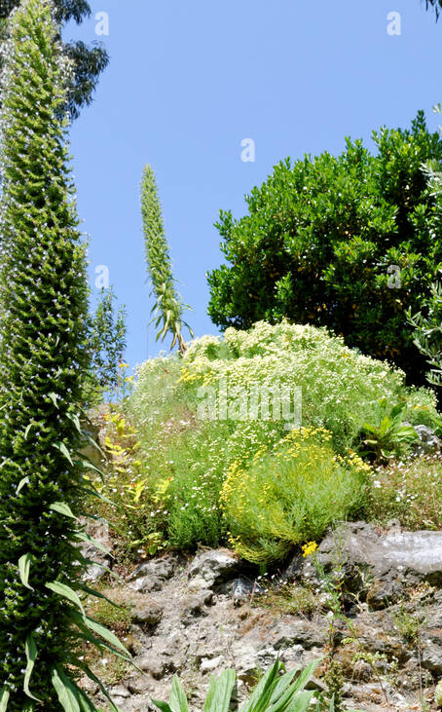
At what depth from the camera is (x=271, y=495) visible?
21.1ft

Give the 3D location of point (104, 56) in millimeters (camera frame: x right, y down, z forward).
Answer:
(-3216, -8224, 22677)

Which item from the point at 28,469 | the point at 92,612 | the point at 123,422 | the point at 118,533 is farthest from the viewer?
the point at 123,422

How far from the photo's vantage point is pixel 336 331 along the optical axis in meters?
10.8

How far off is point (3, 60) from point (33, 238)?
46.7ft

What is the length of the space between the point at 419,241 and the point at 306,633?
6436mm

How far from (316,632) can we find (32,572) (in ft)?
7.70

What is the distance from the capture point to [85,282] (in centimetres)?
445

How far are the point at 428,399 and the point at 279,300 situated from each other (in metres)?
3.21

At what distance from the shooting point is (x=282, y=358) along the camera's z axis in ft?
28.0

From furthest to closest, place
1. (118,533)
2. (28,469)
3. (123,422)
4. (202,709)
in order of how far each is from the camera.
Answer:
(123,422) > (118,533) > (202,709) > (28,469)

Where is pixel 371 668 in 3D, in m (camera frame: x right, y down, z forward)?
(1.04, 2.15, 5.02)

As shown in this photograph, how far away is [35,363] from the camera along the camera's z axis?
4112 mm

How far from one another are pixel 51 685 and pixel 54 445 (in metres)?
1.25

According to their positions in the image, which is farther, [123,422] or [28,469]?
[123,422]

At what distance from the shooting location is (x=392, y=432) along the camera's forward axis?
301 inches

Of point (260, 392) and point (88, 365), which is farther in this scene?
point (260, 392)

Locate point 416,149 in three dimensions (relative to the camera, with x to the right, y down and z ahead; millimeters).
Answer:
(2611, -2712, 10514)

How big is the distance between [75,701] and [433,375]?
584 centimetres

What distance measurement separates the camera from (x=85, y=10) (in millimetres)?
21755

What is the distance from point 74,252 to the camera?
4395 millimetres

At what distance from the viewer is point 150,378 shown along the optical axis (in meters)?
11.0

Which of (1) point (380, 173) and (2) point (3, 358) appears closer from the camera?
(2) point (3, 358)
